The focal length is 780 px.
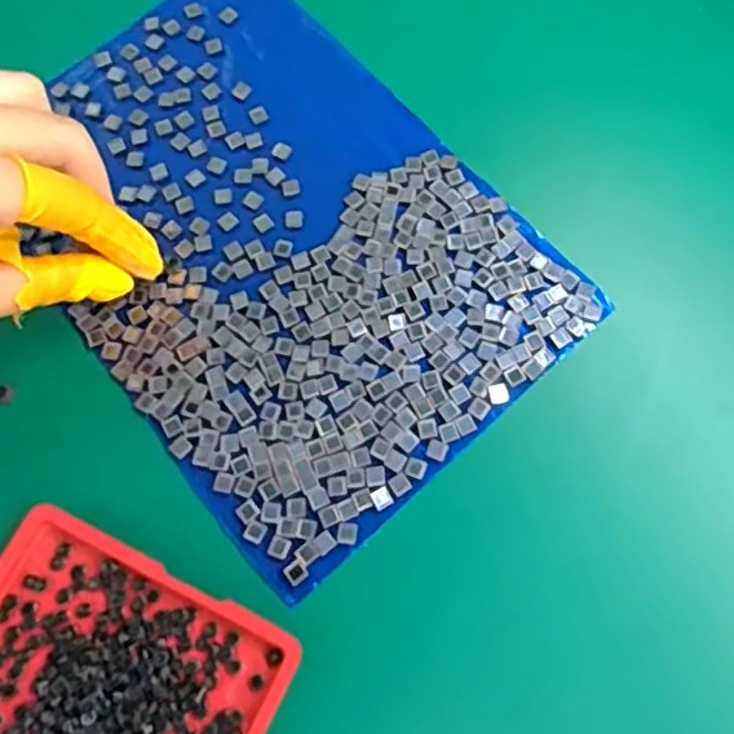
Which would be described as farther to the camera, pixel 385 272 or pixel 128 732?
pixel 385 272

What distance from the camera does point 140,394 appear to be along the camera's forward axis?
284 mm

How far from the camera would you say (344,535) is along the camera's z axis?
263mm

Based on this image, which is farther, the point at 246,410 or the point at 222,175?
the point at 222,175

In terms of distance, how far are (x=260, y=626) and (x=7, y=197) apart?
0.15 m

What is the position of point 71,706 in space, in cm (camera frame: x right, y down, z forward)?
(-8.6, 9.9, 25.6)

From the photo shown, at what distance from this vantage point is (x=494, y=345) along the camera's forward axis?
274 millimetres

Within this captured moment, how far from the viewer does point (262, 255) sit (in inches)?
11.54

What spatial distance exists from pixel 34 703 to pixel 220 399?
104mm

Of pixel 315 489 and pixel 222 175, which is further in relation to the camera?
pixel 222 175

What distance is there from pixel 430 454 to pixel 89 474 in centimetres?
12.0

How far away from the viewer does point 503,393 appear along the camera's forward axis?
0.27 meters

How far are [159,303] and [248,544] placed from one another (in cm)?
9.3

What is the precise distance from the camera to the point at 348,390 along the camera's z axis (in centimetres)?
27.6

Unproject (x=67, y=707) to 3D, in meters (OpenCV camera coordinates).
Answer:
(-0.088, 0.099, 0.257)

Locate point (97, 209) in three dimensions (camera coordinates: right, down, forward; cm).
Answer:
(-8.5, -5.2, 25.4)

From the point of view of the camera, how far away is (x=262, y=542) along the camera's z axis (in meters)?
0.27

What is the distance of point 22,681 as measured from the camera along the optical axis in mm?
264

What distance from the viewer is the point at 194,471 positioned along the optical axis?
276mm

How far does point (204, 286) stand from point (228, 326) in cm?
1.9

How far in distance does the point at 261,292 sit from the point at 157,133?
8.4cm
